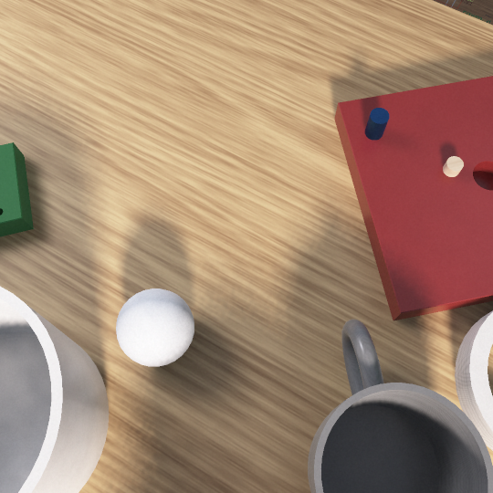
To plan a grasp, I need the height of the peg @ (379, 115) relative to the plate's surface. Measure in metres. approx. 0.02 meters
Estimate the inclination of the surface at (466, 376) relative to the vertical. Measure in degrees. approx. 1 degree
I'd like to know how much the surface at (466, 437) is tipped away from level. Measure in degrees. approx. 90 degrees
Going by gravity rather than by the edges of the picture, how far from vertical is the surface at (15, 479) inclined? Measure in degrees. approx. 90 degrees
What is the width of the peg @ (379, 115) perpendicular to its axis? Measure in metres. approx. 0.01 meters
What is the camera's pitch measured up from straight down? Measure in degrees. approx. 21 degrees
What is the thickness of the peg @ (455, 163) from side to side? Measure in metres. approx. 0.01 meters
